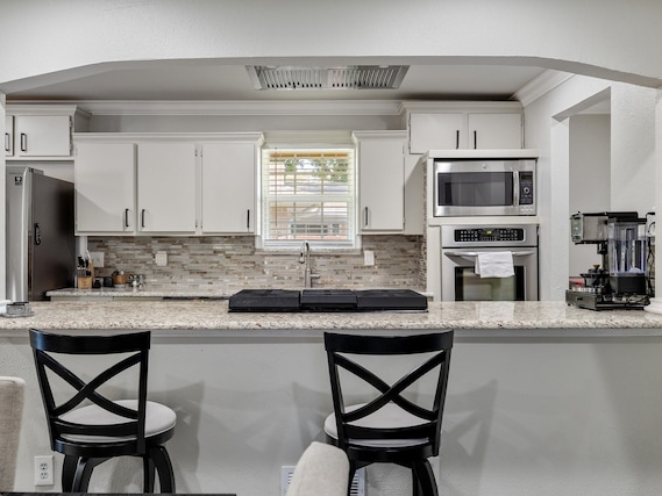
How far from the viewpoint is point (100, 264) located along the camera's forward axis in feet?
15.6

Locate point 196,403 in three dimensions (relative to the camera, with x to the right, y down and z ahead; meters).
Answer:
(-0.56, 0.64, 2.34)

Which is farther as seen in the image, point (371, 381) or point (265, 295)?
point (265, 295)

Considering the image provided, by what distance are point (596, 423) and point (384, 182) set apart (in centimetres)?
252

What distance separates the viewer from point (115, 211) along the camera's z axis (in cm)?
443

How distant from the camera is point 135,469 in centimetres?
235

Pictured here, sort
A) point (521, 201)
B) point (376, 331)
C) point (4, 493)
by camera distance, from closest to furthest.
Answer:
point (4, 493), point (376, 331), point (521, 201)

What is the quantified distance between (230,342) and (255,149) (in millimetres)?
2431

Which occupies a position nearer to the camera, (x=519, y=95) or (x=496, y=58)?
(x=496, y=58)

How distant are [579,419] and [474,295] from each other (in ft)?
5.54

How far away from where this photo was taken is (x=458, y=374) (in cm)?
233

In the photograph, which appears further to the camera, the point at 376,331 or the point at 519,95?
the point at 519,95

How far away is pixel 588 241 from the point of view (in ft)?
8.45

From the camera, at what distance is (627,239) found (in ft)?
8.44

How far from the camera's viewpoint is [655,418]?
7.71 ft

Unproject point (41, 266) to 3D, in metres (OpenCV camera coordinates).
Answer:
(-2.05, 0.13, 4.02)

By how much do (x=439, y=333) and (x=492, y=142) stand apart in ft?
9.86

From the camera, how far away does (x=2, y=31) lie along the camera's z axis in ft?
7.76

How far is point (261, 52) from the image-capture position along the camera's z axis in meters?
2.34

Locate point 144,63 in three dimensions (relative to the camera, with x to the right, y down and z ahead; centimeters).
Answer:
(-78, -78, 238)

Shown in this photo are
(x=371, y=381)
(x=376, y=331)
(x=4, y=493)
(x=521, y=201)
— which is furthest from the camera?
(x=521, y=201)

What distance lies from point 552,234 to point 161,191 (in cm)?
293

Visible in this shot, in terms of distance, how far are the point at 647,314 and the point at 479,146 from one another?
227 centimetres
